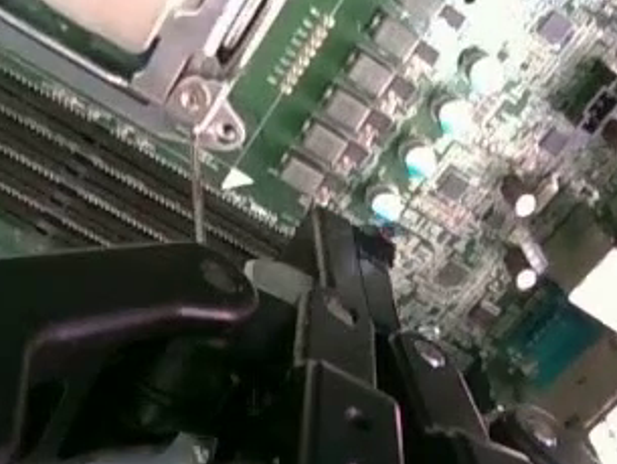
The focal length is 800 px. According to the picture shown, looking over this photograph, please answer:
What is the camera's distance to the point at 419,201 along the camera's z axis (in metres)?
0.22

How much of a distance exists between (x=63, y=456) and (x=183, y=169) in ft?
0.42

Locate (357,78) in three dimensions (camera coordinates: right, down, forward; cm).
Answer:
(1.2, -3.7, 19.9)

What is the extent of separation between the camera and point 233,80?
0.20 m

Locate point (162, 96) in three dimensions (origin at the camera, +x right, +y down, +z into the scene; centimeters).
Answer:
(-3.6, -3.3, 20.1)

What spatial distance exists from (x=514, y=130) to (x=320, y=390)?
13.7 cm

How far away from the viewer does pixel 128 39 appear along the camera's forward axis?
0.637ft

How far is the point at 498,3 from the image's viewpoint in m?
0.20

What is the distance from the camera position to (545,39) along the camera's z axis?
0.20 m

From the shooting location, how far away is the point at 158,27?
0.635ft

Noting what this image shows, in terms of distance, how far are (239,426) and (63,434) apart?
2.5 centimetres

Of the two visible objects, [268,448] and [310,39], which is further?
[310,39]

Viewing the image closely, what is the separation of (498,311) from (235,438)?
142mm

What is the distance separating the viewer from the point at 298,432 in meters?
0.09

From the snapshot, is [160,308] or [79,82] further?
[79,82]

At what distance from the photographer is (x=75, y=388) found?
92 millimetres

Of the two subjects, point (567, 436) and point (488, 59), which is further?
point (488, 59)

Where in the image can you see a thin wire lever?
[195,187]
